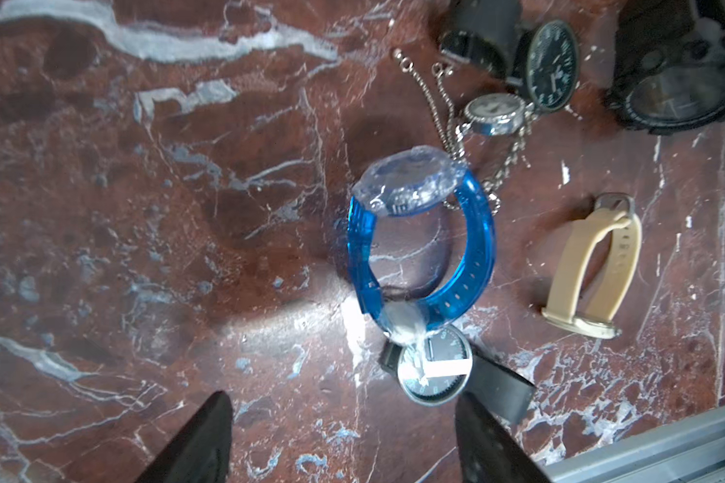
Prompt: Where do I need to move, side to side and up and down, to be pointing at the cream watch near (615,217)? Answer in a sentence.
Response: In the wrist camera view, aligning the jaws with the cream watch near (615,217) takes a move of 14.6cm right and 1.2cm up.

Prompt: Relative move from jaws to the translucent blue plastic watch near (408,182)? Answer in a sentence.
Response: Relative to the jaws and in their own frame, the translucent blue plastic watch near (408,182) is 2.2cm right, 4.8cm up and 5.0cm forward.

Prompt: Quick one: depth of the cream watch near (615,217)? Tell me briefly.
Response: The depth of the cream watch near (615,217) is 17.7cm.

